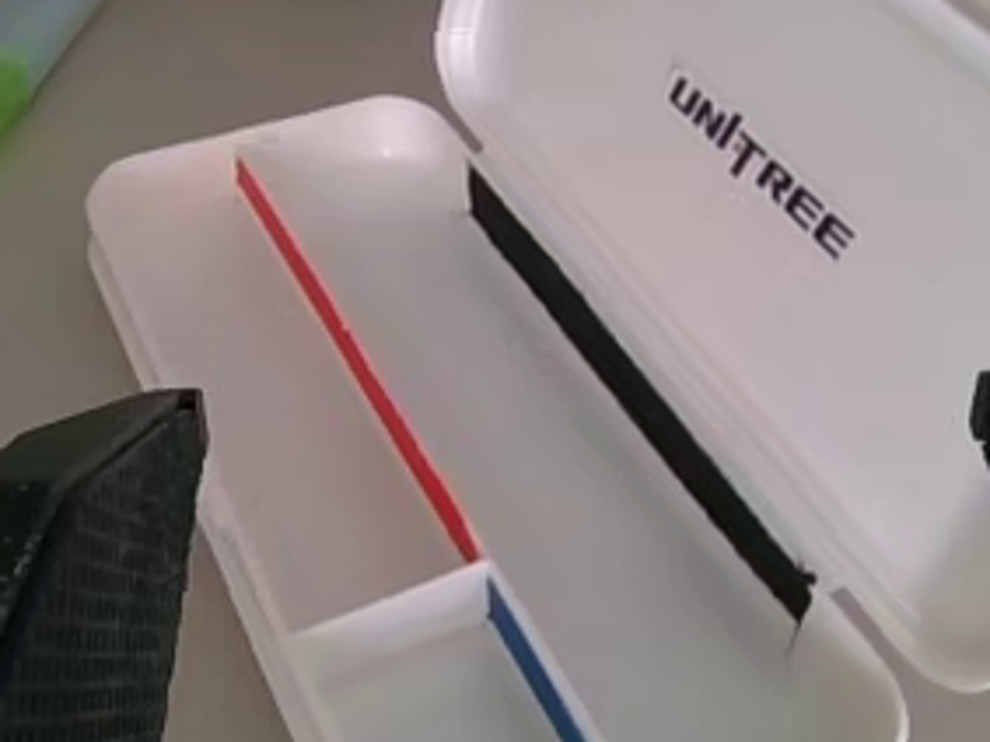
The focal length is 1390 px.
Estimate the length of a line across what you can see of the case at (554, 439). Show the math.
Real span ~ 14.5 cm
Endpoints: (285, 718), (963, 16)
Span in pixels = sqrt((963 - 285)**2 + (718 - 16)**2) = 976 px
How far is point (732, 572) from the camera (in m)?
0.247
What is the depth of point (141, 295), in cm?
29.3
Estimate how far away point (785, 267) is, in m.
0.238
